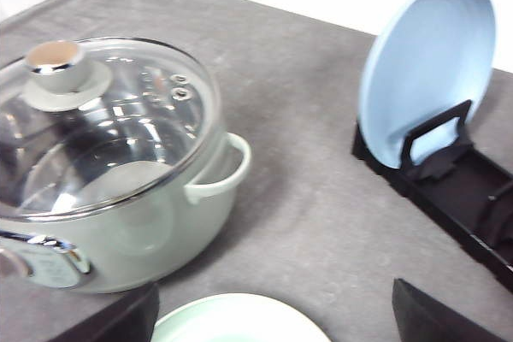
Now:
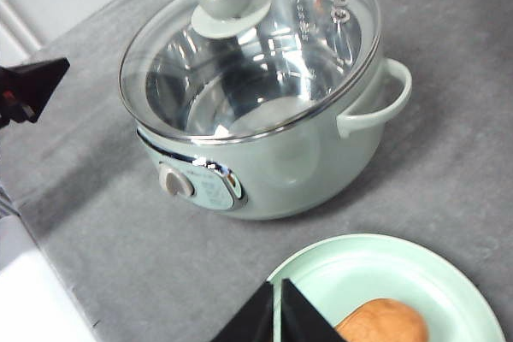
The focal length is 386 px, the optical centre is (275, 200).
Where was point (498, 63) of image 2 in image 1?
[328, 131]
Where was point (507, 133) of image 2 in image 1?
[339, 190]
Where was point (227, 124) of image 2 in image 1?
[75, 191]
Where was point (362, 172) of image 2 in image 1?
[220, 232]
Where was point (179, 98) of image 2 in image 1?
[12, 170]
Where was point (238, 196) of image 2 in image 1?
[84, 271]
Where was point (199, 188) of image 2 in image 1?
[37, 267]
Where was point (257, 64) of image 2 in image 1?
[105, 130]
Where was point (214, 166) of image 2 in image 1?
[54, 242]
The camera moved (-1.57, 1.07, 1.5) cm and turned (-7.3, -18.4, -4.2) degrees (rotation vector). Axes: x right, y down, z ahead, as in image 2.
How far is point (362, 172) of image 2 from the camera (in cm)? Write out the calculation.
Same point in image 1: (220, 232)
Lens distortion: small
Without the rotation = (220, 232) rotated by (7.3, 18.4, 4.2) degrees = (345, 183)
Shift in x = 345 − 362 = -17 px
Pixels from centre = 345 − 275 = 70 px
Depth = (focal length × move right − pixels from centre × move ahead) / shift = (386 × (-1.57) − 70 × 1.5) / (-17) = (-606.02 − 105) / (-17) = -711.02 / (-17) = 41.8 cm
